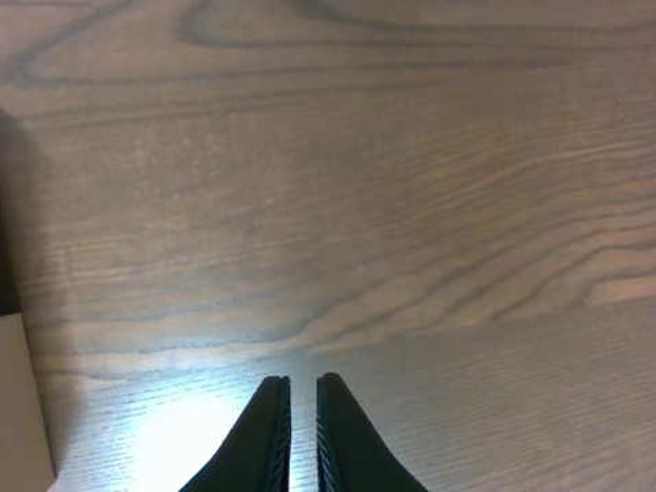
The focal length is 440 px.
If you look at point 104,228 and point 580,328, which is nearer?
point 104,228

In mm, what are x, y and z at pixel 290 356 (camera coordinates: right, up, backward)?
(-29, -85, -341)

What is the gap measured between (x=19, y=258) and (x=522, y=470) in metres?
0.424

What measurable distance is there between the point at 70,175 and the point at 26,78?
0.263 feet

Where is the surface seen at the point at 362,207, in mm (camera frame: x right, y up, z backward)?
(26, 30, -343)

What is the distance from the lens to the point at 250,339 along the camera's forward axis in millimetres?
338

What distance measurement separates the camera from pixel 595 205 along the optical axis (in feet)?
1.179

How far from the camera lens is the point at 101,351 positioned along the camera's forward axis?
32.8 centimetres

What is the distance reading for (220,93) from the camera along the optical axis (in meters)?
0.332

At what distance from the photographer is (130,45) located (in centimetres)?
32.6

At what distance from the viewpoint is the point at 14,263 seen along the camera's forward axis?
0.321 m

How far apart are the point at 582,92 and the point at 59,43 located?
40.6cm

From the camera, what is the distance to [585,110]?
1.173ft

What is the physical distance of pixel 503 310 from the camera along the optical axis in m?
0.354

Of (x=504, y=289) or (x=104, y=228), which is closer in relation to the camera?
(x=104, y=228)

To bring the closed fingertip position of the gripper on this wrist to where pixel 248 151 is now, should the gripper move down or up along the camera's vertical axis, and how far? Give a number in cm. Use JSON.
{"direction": "up", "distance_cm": 10.7}

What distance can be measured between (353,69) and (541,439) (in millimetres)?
326

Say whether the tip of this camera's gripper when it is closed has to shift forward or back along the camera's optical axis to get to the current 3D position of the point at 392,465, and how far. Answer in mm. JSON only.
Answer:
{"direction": "back", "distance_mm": 33}

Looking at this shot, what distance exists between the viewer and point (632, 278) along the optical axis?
14.30 inches

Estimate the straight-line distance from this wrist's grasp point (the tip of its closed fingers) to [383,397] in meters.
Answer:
0.270

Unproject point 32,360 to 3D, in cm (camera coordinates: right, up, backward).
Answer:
(-22.6, -8.7, -32.4)

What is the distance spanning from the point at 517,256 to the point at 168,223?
0.889 feet

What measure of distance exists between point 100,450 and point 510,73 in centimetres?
43.1

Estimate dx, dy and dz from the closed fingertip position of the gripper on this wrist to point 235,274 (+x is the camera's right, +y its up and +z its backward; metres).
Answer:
(-0.065, 0.013, -0.241)
